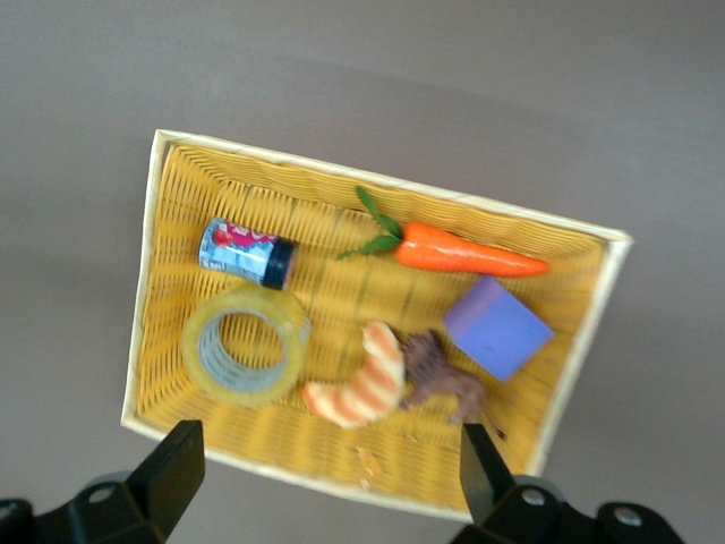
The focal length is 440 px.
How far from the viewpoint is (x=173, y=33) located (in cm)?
39.1

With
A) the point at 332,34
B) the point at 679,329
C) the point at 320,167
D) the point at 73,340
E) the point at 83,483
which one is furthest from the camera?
the point at 83,483

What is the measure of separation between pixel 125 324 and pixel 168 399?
3.59 inches

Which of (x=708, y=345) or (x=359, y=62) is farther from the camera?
(x=708, y=345)

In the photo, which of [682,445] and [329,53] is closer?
[329,53]

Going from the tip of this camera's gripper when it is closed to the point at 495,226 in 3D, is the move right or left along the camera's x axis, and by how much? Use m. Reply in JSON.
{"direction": "right", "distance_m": 0.120}

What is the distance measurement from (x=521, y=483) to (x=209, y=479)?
1.543ft

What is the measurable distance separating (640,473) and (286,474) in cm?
36.9

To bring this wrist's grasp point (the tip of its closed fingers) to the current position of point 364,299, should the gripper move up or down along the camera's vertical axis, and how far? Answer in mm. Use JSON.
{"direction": "up", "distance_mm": 34}

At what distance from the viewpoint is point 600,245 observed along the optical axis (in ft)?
1.184

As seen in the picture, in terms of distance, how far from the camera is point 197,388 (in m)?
0.458

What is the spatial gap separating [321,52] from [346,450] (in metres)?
0.378

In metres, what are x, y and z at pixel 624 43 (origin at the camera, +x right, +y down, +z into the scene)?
(0.224, -0.199, 0.375)

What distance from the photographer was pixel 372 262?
1.387 feet

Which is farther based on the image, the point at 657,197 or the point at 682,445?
the point at 682,445

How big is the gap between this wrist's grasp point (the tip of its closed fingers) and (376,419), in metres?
0.300

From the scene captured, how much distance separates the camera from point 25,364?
18.44 inches

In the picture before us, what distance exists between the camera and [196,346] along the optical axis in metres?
0.396

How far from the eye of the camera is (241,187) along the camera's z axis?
409 millimetres

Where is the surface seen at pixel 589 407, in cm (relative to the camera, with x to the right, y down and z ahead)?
(23.0, 13.7, 44.6)

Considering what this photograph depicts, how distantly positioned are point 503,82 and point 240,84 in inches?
9.31

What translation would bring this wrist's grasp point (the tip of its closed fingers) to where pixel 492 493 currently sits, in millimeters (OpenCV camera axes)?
(44, -2, -50)

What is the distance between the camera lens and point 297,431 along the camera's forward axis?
445mm

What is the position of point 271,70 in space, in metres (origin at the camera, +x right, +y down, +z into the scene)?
(-0.085, -0.183, 0.394)

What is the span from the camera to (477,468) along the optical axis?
12.5cm

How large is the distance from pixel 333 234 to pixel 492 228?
0.145 m

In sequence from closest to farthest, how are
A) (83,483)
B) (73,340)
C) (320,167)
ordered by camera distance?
(320,167) < (73,340) < (83,483)
